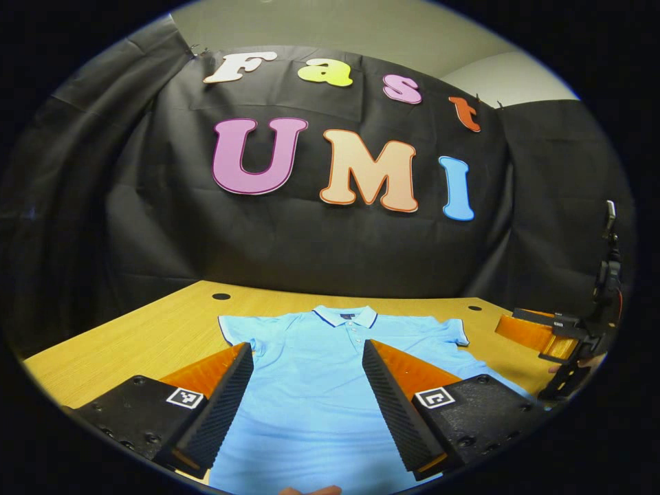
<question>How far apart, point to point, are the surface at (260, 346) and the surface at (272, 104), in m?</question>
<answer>0.823m</answer>
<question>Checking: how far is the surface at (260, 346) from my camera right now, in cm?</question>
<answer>31.4cm</answer>
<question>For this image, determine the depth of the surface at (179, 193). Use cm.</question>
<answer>58.4cm</answer>
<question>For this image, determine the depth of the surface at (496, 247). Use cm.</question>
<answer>70.0cm</answer>
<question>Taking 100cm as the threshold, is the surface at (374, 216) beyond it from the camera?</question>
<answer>no</answer>
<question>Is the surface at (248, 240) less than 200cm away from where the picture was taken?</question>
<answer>yes</answer>
